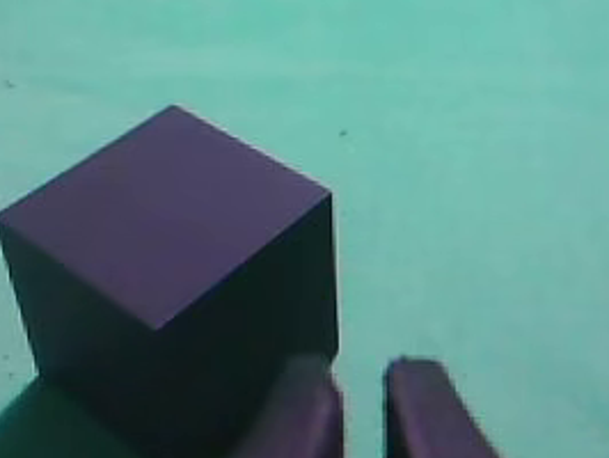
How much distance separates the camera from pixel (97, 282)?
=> Its depth is about 0.238 metres.
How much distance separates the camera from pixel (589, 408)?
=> Its depth is about 0.275 metres.
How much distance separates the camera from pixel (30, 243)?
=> Its depth is about 0.249 metres.
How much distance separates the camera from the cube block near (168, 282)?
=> Its depth is about 0.236 metres.
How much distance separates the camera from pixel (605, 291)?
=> Its depth is about 0.302 metres.
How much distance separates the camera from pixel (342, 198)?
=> Its depth is about 0.334 metres.
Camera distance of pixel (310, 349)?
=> 0.280 metres, roughly.
